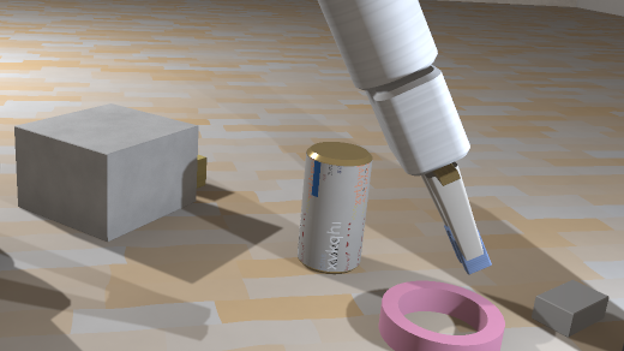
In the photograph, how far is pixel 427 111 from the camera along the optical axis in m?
0.40

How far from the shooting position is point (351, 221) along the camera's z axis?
0.68m

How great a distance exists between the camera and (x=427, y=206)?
89.6cm

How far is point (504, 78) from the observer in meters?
1.80

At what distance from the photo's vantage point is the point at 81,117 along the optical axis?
0.80 meters

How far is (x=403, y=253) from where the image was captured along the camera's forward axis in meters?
0.76

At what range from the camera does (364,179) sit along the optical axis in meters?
0.67

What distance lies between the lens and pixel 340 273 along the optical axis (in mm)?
695

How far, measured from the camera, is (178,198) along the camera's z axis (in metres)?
0.81
